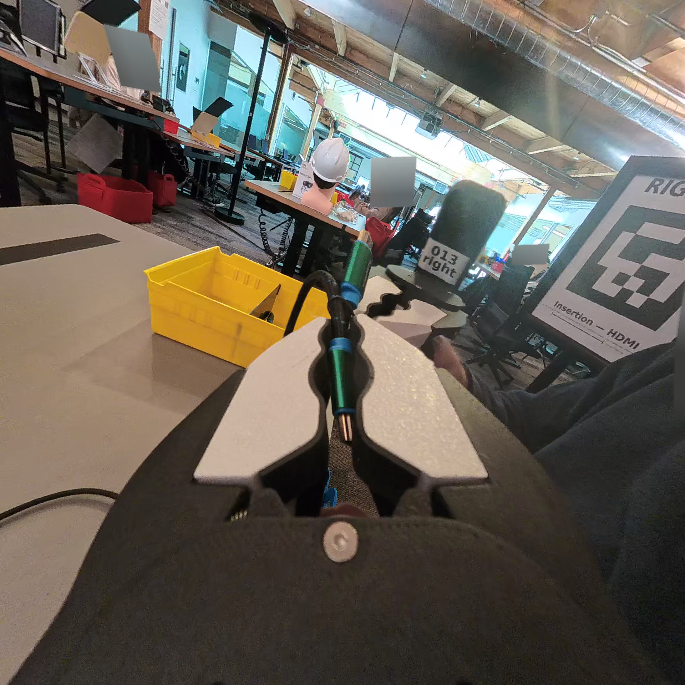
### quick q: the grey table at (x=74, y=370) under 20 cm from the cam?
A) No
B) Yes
A) No

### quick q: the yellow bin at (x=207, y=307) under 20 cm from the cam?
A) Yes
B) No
B) No

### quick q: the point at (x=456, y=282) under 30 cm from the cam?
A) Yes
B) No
A) Yes

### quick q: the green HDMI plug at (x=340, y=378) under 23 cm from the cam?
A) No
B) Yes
B) Yes

